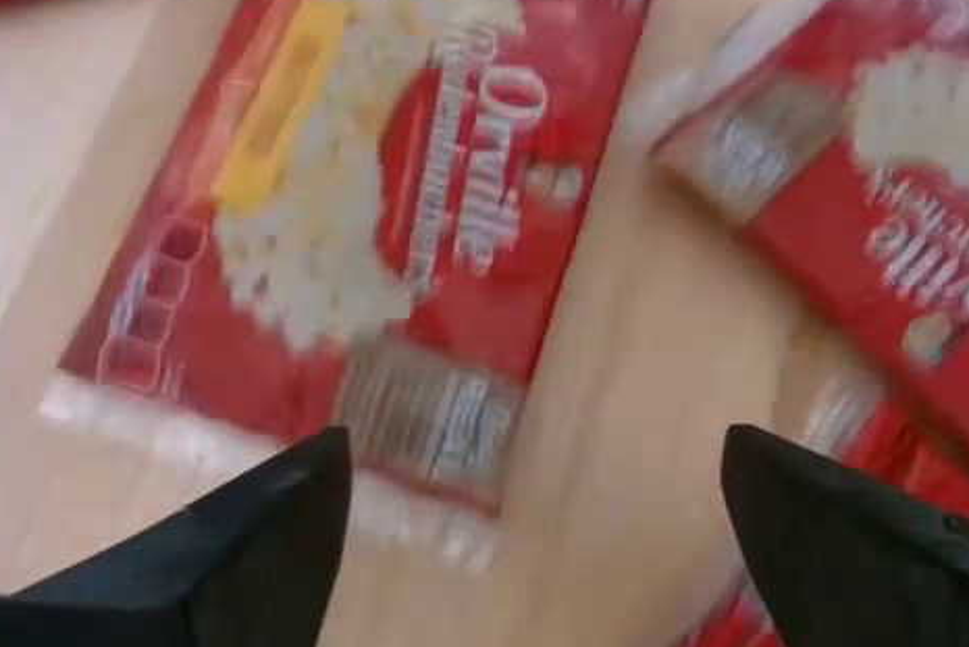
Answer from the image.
How much approach distance remains between the fingertips and the bag at pixel x=373, y=217? Answer in a sentence.
Answer: Projected onto the approach axis, the distance from the fingertips to the bag at pixel x=373, y=217 comes to 6.3 centimeters.
Which vertical adjustment, up or down in the camera picture, aims the jaws straight at the bag at pixel x=373, y=217? Answer in a sentence.
Answer: To be aimed dead at the bag at pixel x=373, y=217, I should move in my camera view up.
What lateral offset separates the bag at pixel x=373, y=217 from the gripper's fingertips? Answer in a sentence.
Answer: The lateral shift required before the jaws line up with the bag at pixel x=373, y=217 is 3.6 centimeters to the left.
